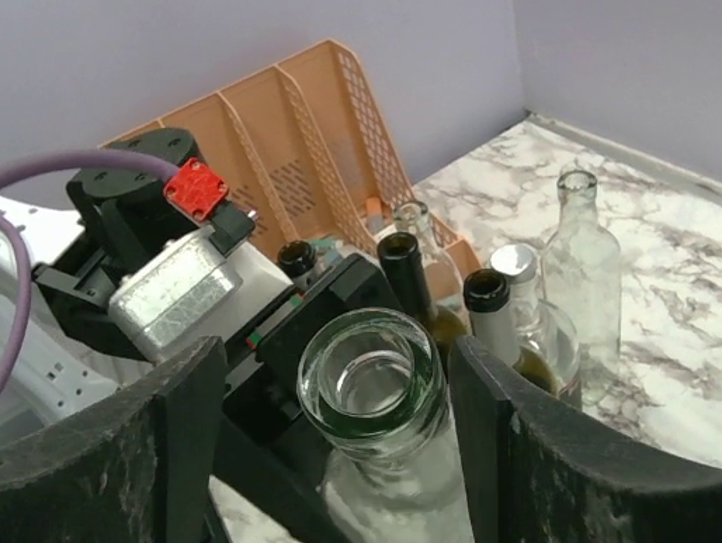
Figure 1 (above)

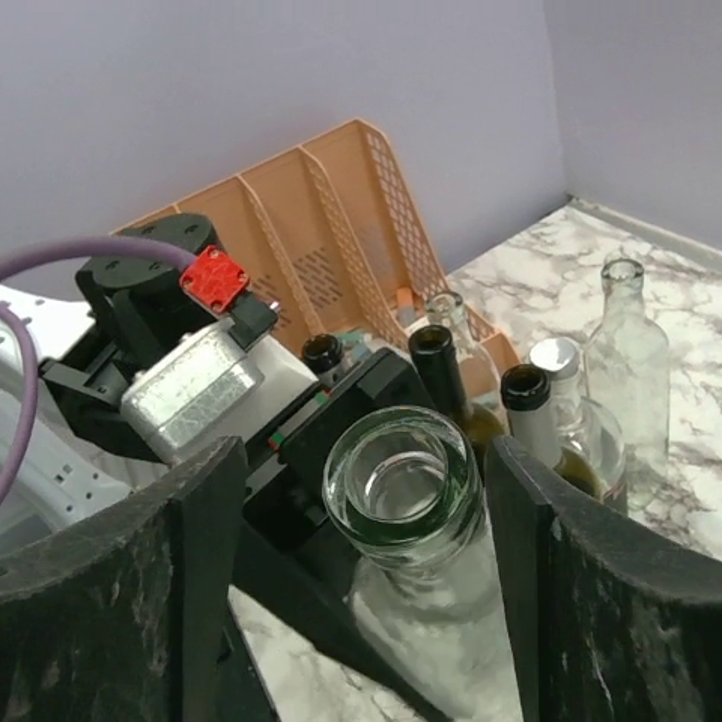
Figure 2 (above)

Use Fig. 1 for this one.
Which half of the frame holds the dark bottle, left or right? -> right
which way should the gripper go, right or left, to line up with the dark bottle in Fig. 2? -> right
